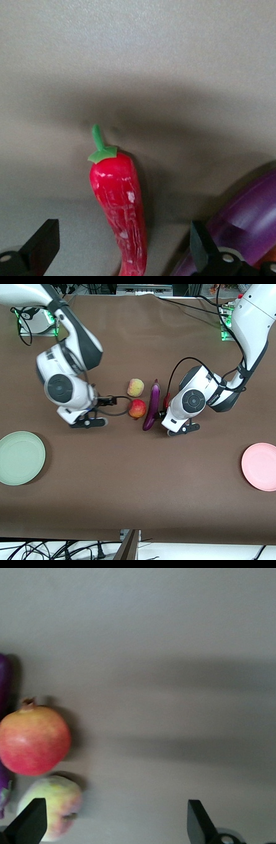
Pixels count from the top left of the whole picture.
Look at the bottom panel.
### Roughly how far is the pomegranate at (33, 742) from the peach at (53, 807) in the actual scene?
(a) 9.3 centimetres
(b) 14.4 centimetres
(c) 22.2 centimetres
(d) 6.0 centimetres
(a)

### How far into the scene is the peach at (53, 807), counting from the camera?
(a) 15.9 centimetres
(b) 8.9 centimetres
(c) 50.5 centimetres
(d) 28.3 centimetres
(d)

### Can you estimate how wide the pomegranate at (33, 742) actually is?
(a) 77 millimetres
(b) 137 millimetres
(a)

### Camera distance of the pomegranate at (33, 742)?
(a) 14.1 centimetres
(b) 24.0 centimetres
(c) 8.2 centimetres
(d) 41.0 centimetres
(b)

